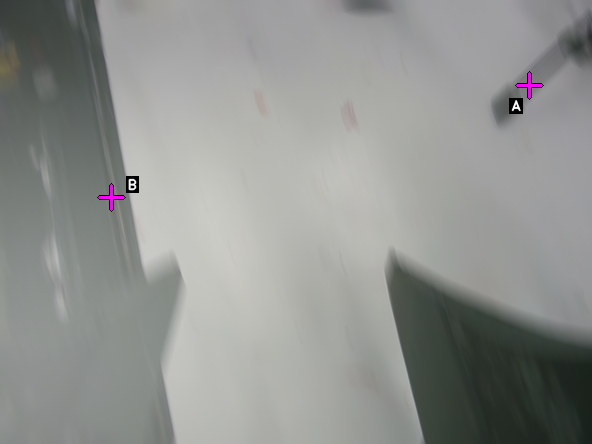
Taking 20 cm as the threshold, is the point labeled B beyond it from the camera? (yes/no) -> Yes
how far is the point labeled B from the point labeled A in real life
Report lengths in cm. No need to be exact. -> 40 cm
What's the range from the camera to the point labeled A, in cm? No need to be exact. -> 29 cm
